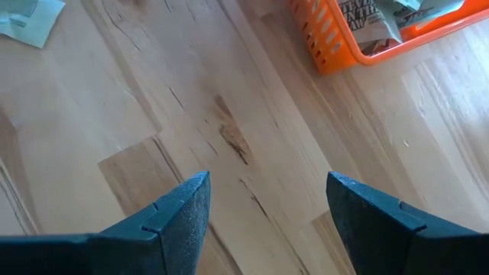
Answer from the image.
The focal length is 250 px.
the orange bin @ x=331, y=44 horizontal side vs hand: right
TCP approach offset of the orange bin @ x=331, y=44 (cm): 5.8
